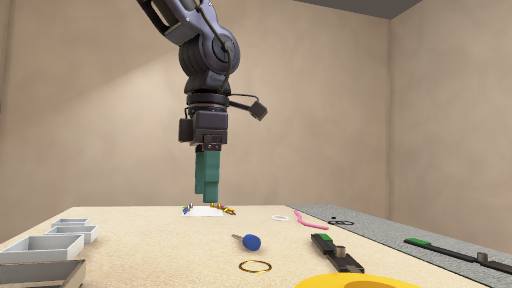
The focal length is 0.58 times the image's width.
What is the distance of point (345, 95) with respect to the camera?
3057mm

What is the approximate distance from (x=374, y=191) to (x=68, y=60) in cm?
302.3

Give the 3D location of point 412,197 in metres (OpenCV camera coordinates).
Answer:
(1.488, 0.509, 2.855)

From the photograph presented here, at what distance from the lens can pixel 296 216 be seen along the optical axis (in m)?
1.349

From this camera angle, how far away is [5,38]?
223.2 cm

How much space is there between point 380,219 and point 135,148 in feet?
6.369

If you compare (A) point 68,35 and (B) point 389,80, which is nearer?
(A) point 68,35

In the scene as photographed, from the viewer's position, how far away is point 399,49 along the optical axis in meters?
3.118

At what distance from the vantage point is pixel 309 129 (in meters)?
2.925

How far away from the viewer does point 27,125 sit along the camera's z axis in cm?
226.2

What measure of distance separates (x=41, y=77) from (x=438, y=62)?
3.281m

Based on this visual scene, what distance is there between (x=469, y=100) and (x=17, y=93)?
3469 millimetres

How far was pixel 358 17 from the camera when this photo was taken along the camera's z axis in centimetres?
314.5

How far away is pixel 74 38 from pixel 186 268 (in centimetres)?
241.6

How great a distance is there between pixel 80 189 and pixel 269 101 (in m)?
1.742

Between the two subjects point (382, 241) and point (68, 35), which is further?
point (68, 35)

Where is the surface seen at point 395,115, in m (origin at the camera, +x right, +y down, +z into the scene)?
(1.451, -0.296, 3.125)

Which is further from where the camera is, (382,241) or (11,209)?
(11,209)

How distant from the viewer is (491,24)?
2.226 meters

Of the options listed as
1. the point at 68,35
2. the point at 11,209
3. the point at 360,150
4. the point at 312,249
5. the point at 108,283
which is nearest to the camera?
the point at 108,283

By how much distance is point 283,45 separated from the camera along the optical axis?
9.474 feet

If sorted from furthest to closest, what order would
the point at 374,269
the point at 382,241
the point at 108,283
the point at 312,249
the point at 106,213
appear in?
1. the point at 106,213
2. the point at 382,241
3. the point at 312,249
4. the point at 374,269
5. the point at 108,283

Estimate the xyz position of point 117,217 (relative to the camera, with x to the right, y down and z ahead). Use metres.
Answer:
(-0.547, 0.290, 1.186)
